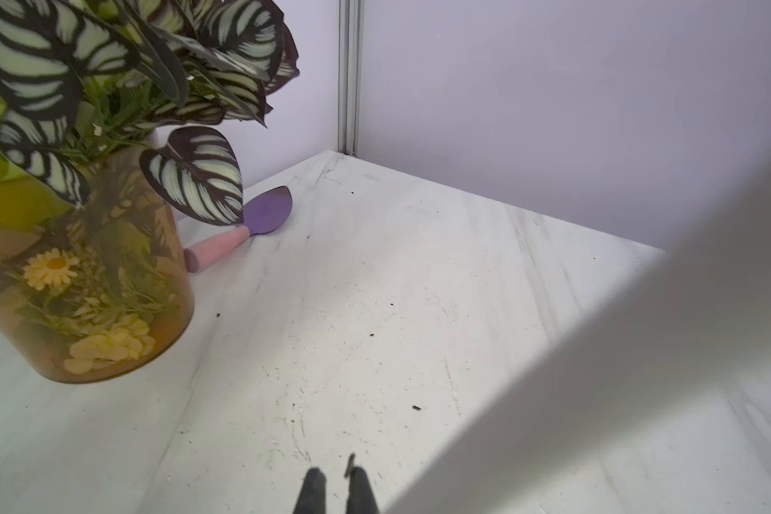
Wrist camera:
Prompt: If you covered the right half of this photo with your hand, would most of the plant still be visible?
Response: yes

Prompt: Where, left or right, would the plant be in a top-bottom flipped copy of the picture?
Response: left

